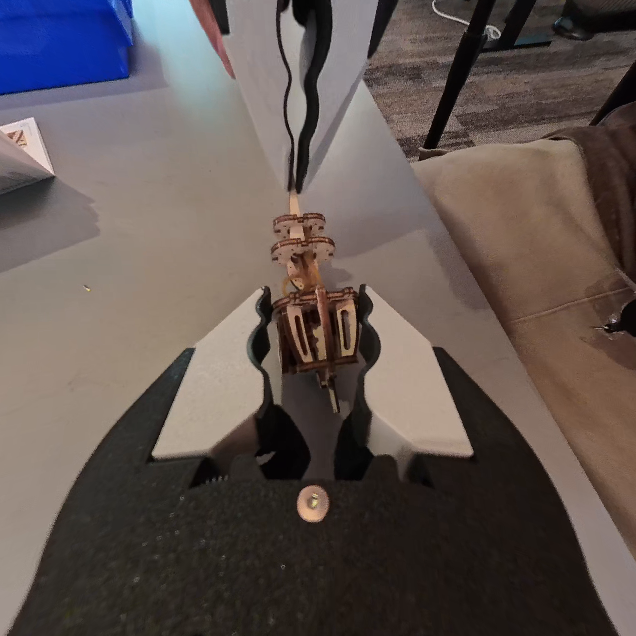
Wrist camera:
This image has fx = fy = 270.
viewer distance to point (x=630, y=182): 0.261 m
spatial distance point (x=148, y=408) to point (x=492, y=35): 2.573 m
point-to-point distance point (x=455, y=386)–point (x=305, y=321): 0.073 m
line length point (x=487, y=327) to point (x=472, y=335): 0.013 m
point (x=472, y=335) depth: 0.174 m
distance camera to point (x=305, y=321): 0.132 m
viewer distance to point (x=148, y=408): 0.072 m
